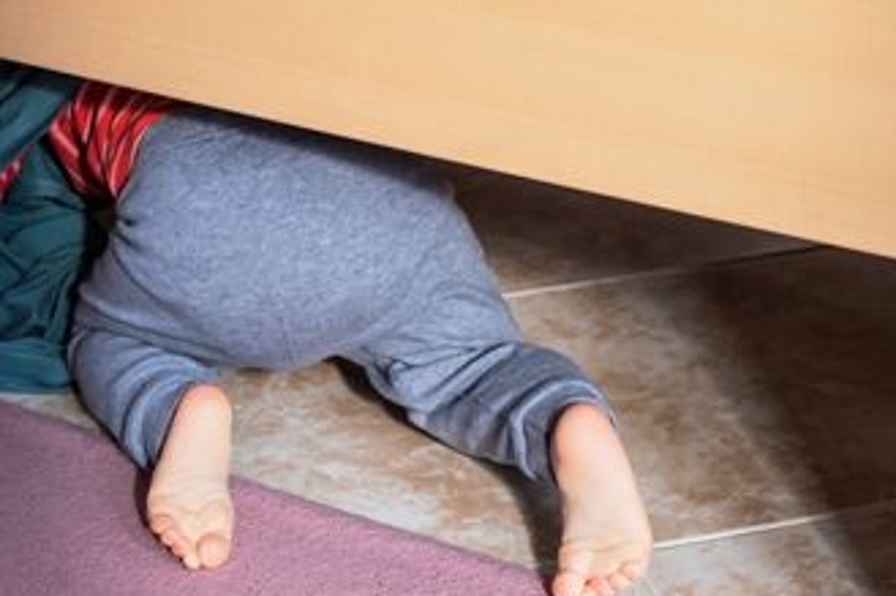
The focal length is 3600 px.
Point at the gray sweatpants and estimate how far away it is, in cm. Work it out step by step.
Pixel: (306, 289)
Opposite edges: (110, 240), (600, 393)
Apparent span = √((600 - 110)² + (393 - 240)²) = 513 px
Real span ≈ 35.0 cm
Depth = focal length × real span / apparent span = 3600 × 35.0 / 513 = 245.6 cm
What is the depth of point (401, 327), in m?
2.474
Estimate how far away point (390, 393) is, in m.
2.495
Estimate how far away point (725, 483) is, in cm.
242.6
